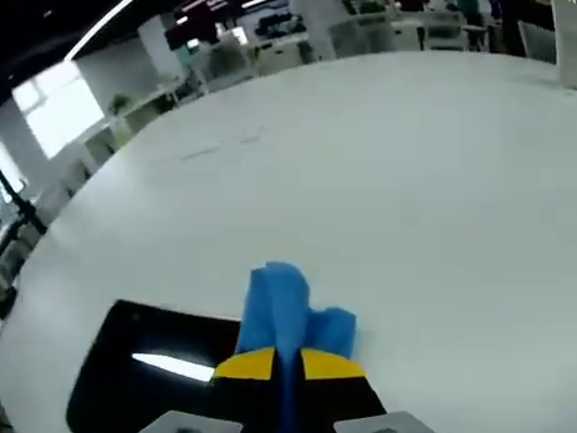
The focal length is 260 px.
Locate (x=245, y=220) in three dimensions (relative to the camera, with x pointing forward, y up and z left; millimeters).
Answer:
(271, -4, 45)

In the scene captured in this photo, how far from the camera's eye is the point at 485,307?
131 mm

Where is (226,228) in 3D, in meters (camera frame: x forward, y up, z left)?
(0.271, -0.012, 0.065)

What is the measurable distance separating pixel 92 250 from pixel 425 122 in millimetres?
551

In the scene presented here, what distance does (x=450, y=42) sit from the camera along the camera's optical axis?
79.90 inches

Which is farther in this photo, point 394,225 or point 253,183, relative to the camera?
point 253,183

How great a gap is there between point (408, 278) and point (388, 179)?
4.64 inches

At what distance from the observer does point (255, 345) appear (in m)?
0.110

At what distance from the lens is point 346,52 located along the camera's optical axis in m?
1.448

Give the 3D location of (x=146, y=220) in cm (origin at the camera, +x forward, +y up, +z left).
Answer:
(34.2, -0.4, 20.7)

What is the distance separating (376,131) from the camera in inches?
13.25

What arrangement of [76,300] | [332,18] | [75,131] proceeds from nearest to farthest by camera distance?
[76,300]
[332,18]
[75,131]

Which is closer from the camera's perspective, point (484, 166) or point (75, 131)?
point (484, 166)

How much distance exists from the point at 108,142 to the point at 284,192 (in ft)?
15.626

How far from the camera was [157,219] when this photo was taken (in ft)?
1.092

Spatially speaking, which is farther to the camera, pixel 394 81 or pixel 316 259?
pixel 394 81

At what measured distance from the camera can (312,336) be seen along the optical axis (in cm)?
11.1

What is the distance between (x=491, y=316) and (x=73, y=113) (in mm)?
5665

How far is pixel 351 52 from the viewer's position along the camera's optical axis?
4.755 feet

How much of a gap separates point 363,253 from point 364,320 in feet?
0.187

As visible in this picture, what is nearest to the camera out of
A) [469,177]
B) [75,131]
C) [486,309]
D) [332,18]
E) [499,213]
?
[486,309]

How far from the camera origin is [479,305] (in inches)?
5.29

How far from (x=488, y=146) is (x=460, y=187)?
106 millimetres
